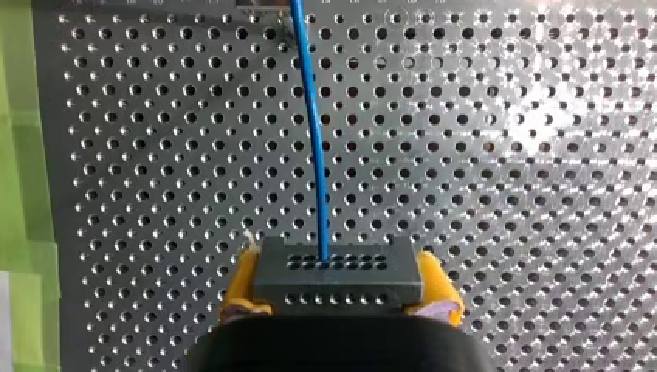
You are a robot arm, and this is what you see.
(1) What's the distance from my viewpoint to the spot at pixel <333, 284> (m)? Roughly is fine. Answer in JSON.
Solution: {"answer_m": 0.11}
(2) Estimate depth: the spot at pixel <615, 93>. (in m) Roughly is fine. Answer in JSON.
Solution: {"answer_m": 0.33}
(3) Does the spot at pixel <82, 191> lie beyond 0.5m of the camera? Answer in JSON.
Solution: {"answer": false}
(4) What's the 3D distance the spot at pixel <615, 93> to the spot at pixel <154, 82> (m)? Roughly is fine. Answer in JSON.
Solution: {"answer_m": 0.33}
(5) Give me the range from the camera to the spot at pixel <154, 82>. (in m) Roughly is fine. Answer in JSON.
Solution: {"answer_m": 0.34}
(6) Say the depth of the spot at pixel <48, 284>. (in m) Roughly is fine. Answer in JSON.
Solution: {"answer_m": 0.38}
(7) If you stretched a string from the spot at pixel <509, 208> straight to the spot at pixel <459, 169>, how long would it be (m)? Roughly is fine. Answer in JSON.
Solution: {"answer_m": 0.05}
